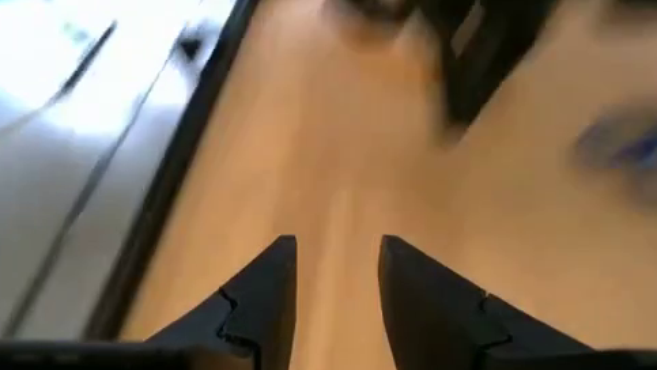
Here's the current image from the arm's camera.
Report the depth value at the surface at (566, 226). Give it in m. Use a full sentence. Along the camera's viewing axis, the surface at (566, 226) is 0.28 m out.
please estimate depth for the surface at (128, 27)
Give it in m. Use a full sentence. In camera coordinates, the surface at (128, 27) has a depth of 2.58 m.
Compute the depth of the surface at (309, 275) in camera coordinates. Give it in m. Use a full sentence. The distance from the camera to the surface at (309, 275) is 0.31 m.
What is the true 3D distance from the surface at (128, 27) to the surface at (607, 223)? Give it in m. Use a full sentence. The distance separating the surface at (128, 27) and the surface at (607, 223) is roughly 2.86 m.
